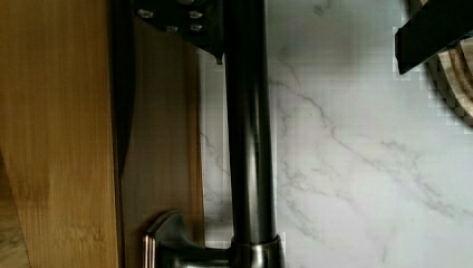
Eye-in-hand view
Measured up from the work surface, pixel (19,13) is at 12.6 cm.
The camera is 24.8 cm above the work surface.
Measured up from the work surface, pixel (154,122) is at 8.1 cm.
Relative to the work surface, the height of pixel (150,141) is 8.6 cm.
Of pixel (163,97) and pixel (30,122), pixel (30,122) is higher.
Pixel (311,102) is 0.0 cm above the work surface.
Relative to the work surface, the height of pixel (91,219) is 12.8 cm.
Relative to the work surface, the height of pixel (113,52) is 12.4 cm.
